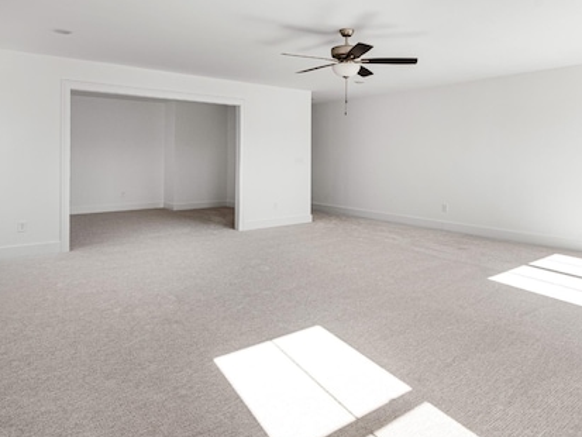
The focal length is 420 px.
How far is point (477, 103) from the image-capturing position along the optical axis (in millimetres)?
6568

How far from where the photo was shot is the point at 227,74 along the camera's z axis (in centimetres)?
619

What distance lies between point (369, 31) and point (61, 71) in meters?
3.89

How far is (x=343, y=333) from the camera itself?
2979 millimetres

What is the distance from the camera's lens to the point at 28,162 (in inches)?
205

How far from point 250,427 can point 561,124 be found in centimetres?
580

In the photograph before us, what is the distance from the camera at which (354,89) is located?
298 inches

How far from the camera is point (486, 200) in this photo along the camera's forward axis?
6.59 metres

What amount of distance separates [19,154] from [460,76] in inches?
242

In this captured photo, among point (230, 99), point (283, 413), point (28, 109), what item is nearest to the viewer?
point (283, 413)

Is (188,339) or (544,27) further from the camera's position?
(544,27)

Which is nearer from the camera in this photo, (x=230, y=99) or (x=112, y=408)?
(x=112, y=408)

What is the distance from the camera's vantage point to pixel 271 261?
5.04 metres

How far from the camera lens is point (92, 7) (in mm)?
3522

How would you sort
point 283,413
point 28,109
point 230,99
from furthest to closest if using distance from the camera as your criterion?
point 230,99 > point 28,109 > point 283,413

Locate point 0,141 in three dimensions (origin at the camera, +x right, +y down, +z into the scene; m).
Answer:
(-3.40, -0.91, 5.01)

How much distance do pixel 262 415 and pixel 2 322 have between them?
2269 mm

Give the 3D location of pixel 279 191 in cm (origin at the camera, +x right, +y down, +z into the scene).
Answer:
(-19, -51, 761)

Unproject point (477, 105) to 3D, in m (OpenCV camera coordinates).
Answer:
(3.01, -1.84, 6.57)

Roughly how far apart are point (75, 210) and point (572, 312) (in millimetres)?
8603

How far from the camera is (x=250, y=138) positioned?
713cm

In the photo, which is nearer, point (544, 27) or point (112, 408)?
point (112, 408)

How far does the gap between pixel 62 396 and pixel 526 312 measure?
3262 mm
